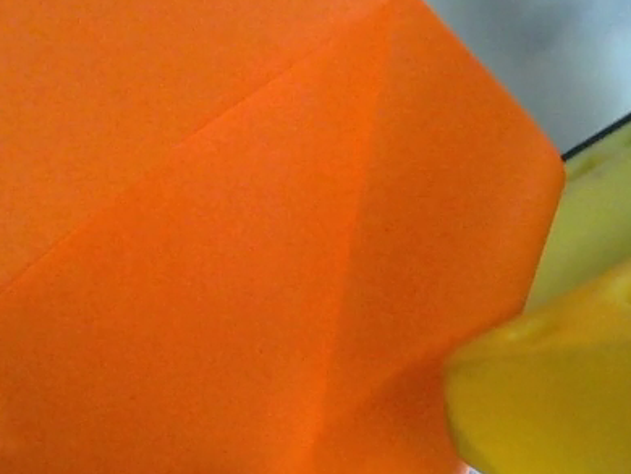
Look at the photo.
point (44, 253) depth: 7.1 centimeters
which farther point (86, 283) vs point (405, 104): point (405, 104)
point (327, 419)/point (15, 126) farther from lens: point (327, 419)
